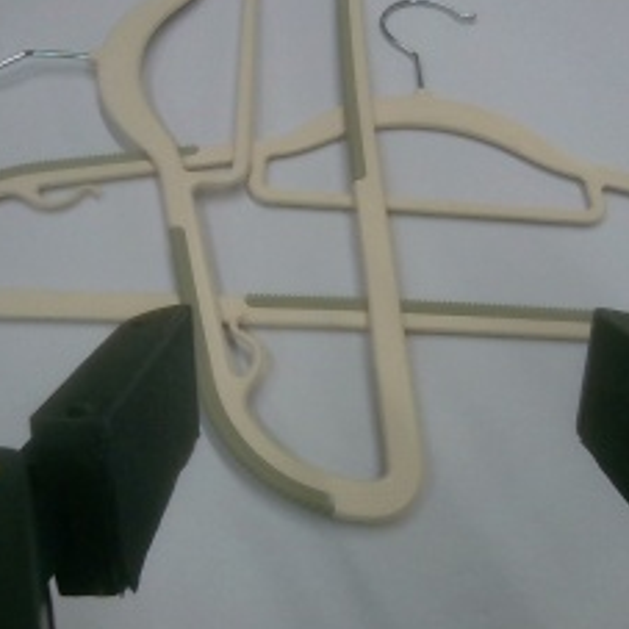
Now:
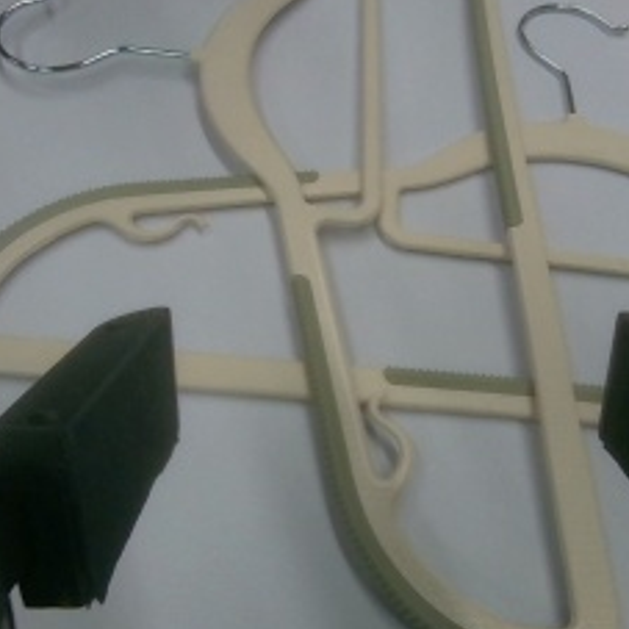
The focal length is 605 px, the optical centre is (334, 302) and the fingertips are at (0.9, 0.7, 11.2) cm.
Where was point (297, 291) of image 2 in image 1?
[174, 240]
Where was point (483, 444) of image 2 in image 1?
[325, 349]
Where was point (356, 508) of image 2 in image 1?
[213, 398]
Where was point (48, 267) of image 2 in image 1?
out of view
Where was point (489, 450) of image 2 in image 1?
[329, 353]
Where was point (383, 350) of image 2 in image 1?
[246, 282]
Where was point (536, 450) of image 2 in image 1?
[367, 352]
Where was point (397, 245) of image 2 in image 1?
[262, 200]
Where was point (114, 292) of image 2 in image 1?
[24, 249]
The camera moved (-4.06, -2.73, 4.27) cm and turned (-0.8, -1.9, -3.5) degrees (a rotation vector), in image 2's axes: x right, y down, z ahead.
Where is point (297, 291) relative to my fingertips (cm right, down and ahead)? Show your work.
In image 1: (174, 240)
Lens distortion: small
With the camera's turn undone = (174, 240) rotated by (0.8, 1.9, 3.5) degrees = (199, 223)
Shift in x = 199 - 297 = -98 px
Pixels from centre = 199 - 334 = -135 px
Depth = (focal length * move right - pixels from centre * move ahead) / shift = (605 * (-4.06) - (-135) * 4.27) / (-98) = (-2456.3 - (-576.45)) / (-98) = -1879.85 / (-98) = 19.2 cm
Right of the camera = (x - centre x) * depth / focal length = (297 - 334) * 19.2 / 605 = -1.2 cm
Down from the camera = (y - centre y) * depth / focal length = (291 - 302) * 19.2 / 605 = -0.3 cm
From the fingertips = (right, down, depth) - fingertips = (-1.2, -0.3, 19.2) - (0.9, 0.7, 11.2) = (-2.1, -1.0, 8.0) cm
Would closing now pinch that exact spot? no
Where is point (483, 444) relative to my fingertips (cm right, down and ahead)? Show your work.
In image 1: (325, 349)
Lens distortion: small
With the camera's turn undone = (325, 349) rotated by (0.8, 1.9, 3.5) degrees = (342, 340)
Shift in x = 342 - 483 = -141 px
Pixels from centre = 342 - 334 = 8 px
Depth = (focal length * move right - pixels from centre * move ahead) / shift = (605 * (-4.06) - 8 * 4.27) / (-141) = (-2456.3 - 34.16) / (-141) = -2490.46 / (-141) = 17.7 cm
Right of the camera = (x - centre x) * depth / focal length = (483 - 334) * 17.7 / 605 = 4.4 cm
Down from the camera = (y - centre y) * depth / focal length = (444 - 302) * 17.7 / 605 = 4.2 cm
From the fingertips = (right, down, depth) - fingertips = (4.4, 4.2, 17.7) - (0.9, 0.7, 11.2) = (3.5, 3.5, 6.5) cm
Would closing now pinch that exact spot? no
